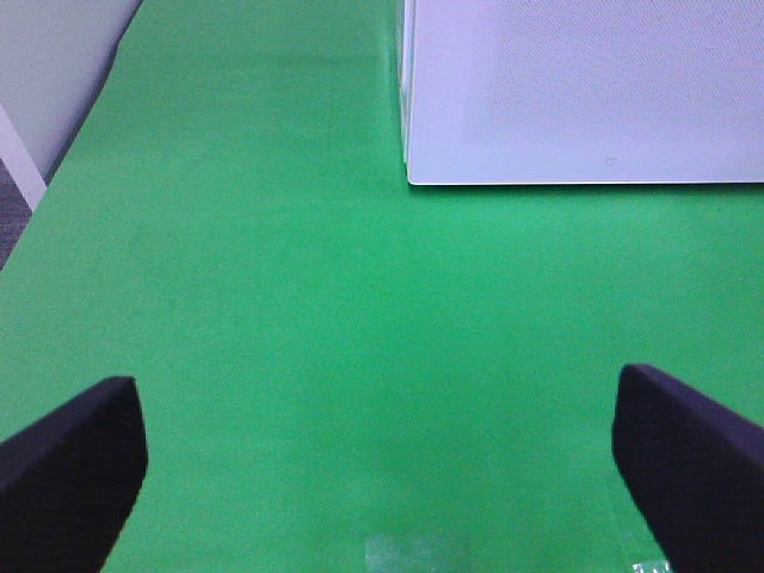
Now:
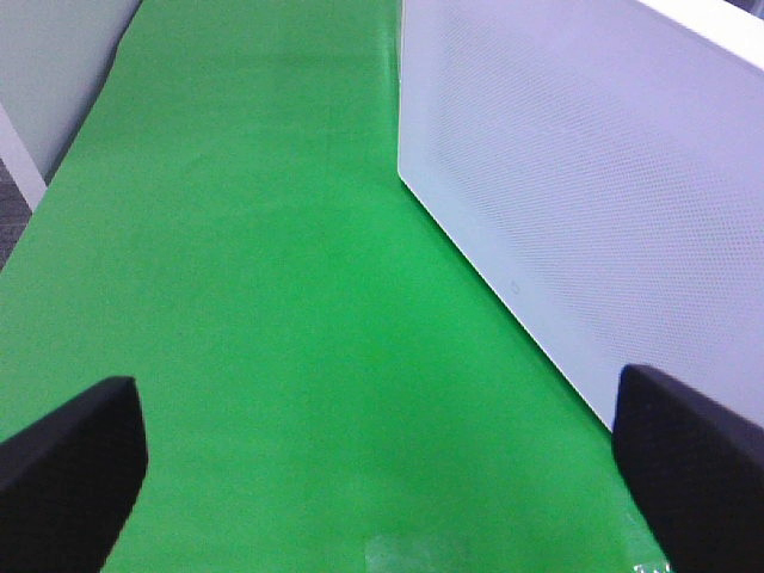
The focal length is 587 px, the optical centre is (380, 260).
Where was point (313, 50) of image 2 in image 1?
[312, 51]
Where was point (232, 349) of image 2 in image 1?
[232, 348]
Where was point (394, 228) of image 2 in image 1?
[394, 227]
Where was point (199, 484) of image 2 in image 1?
[199, 484]
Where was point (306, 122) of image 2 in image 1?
[305, 122]
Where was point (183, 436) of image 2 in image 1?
[183, 436]
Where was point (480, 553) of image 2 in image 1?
[482, 553]
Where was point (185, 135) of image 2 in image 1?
[185, 135]
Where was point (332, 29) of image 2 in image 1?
[331, 29]
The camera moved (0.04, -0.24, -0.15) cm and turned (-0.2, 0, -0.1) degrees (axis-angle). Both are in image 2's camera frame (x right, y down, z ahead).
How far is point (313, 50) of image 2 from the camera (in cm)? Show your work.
In image 1: (312, 51)
Lens distortion: small
Corrected for the turn = (312, 51) rotated by (0.2, 0, 0.1) degrees = (312, 49)
Shift in x = 312 - 313 = -1 px, too small to triangulate
Depth ≈ 70.7 cm
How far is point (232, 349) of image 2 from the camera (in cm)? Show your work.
In image 1: (232, 348)
Lens distortion: small
Corrected for the turn = (232, 348) rotated by (0.2, 0, 0.1) degrees = (232, 346)
Shift in y = 346 - 349 = -3 px, too small to triangulate
Depth ≈ 43.1 cm
